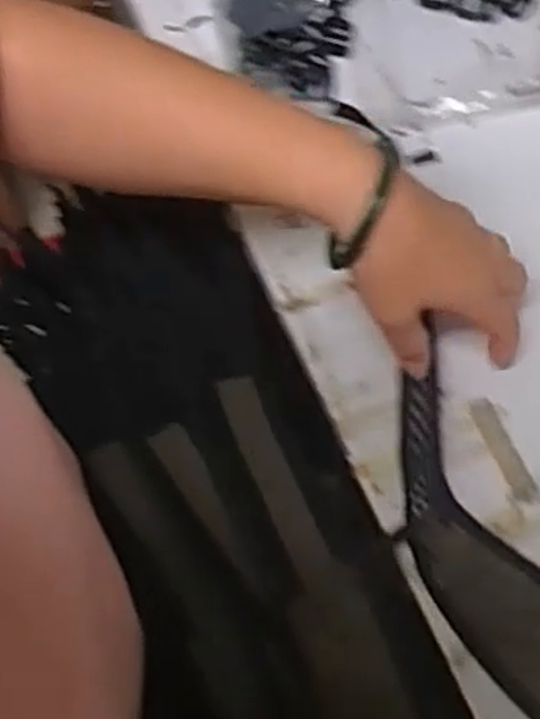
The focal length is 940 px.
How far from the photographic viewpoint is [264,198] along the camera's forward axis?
45.4 cm

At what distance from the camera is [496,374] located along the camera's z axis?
1.877 ft

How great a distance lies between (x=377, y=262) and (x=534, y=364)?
0.161 m

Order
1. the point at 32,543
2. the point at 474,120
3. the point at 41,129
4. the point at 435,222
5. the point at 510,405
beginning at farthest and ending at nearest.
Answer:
the point at 474,120 > the point at 510,405 > the point at 435,222 > the point at 41,129 > the point at 32,543

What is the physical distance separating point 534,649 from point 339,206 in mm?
256

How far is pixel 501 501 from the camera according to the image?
0.544 meters

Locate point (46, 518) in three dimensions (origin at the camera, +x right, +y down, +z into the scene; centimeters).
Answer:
(-9.0, 6.4, 38.4)

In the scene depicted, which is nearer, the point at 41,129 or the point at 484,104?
the point at 41,129

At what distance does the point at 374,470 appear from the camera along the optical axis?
1.806 ft

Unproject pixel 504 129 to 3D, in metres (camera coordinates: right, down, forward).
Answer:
(0.162, -0.159, 0.635)

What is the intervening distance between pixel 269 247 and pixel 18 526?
296 mm

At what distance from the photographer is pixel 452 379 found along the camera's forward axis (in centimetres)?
57.3

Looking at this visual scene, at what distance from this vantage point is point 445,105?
628 mm

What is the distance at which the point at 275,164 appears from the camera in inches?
17.44

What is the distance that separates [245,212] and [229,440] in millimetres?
173

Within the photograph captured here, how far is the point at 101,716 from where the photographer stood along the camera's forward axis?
37.7 cm

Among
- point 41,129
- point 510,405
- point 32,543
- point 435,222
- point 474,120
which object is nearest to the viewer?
point 32,543

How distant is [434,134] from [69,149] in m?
0.288

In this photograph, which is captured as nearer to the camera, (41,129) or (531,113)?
(41,129)

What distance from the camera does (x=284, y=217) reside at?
61.7 centimetres

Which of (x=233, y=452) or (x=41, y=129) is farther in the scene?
(x=233, y=452)

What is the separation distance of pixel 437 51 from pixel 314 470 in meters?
0.317

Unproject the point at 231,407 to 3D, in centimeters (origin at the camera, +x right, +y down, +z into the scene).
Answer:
(-2.1, 2.6, 52.2)
